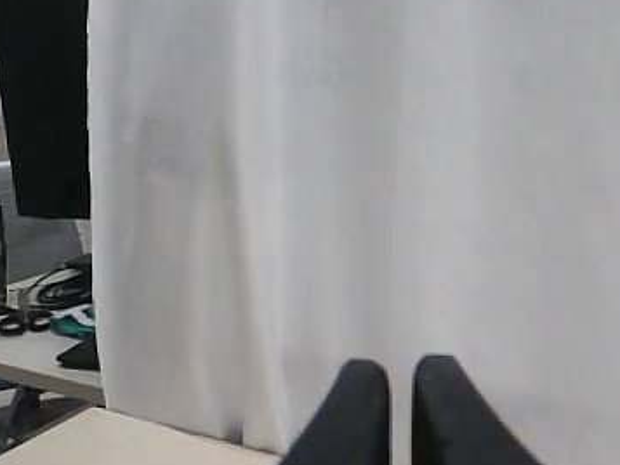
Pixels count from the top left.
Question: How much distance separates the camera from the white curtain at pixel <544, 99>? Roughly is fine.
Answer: 70 centimetres

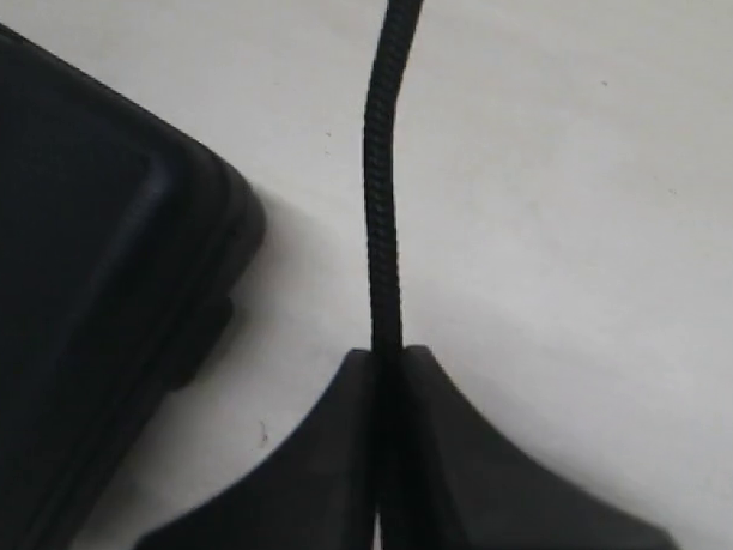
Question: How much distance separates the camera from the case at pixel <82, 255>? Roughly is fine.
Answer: 13 centimetres

